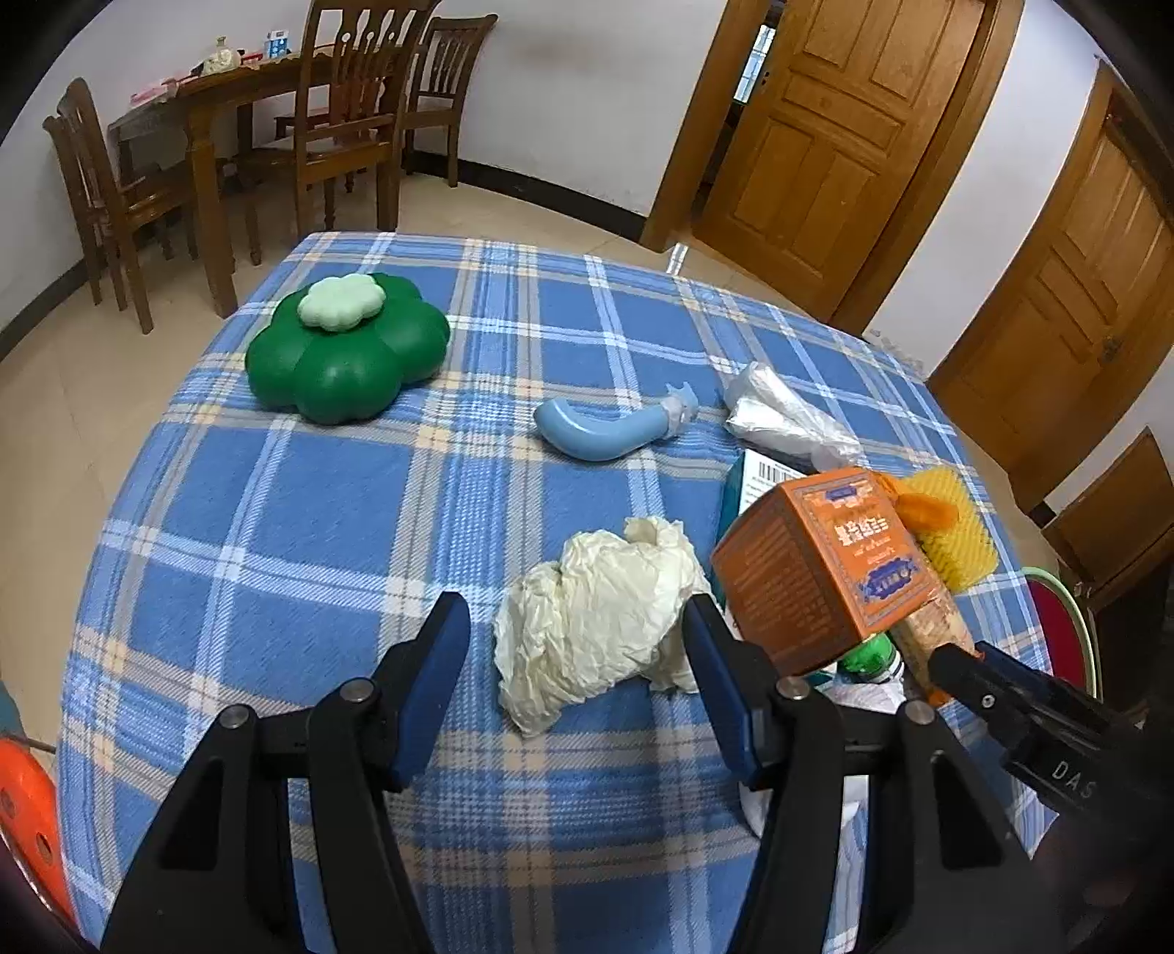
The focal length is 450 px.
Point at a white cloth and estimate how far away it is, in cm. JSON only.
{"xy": [588, 621], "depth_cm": 11.0}
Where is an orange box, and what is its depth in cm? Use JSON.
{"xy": [821, 564], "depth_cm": 9.7}
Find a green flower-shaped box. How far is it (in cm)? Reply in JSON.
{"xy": [336, 376], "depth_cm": 15.1}
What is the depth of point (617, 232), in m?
1.720
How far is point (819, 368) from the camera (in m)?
0.290
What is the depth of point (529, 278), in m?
0.264
